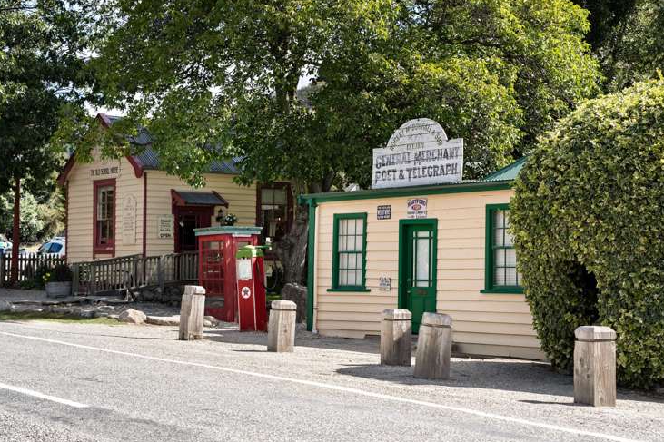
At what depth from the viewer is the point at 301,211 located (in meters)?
27.6

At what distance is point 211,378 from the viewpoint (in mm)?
11020

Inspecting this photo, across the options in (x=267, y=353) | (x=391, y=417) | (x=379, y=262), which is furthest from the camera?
(x=379, y=262)

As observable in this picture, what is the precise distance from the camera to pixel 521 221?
13.4m

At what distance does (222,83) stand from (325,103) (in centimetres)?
270

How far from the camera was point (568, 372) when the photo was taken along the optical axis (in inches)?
546

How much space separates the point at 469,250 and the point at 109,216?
17841 mm

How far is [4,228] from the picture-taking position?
7262 centimetres

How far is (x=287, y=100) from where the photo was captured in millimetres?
25194

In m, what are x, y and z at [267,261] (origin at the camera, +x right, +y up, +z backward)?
(-2.19, -1.39, -32.40)

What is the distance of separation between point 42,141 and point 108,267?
20.5 feet

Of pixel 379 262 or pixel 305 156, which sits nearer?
pixel 379 262

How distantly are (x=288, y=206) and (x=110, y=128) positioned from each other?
863 centimetres

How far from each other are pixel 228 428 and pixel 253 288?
12.4 metres

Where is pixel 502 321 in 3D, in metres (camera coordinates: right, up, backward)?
(2.97, -1.75, -16.62)

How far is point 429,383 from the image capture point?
1189 centimetres

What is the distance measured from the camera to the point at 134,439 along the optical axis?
7.27 m

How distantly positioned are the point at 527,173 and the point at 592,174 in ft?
3.73

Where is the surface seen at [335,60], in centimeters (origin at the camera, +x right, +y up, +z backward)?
(9, 398, -2365)

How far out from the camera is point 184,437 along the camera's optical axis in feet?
24.2

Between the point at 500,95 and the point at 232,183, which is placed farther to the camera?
the point at 232,183

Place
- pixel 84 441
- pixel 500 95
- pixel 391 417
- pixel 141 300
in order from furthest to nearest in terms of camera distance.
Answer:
pixel 141 300
pixel 500 95
pixel 391 417
pixel 84 441
